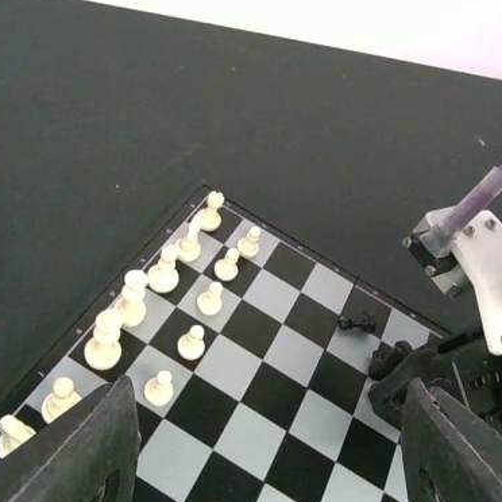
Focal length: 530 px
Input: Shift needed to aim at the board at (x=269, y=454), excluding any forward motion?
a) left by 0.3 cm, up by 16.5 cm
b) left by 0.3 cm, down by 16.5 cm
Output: b) left by 0.3 cm, down by 16.5 cm
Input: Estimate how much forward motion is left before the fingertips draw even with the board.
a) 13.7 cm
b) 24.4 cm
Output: a) 13.7 cm
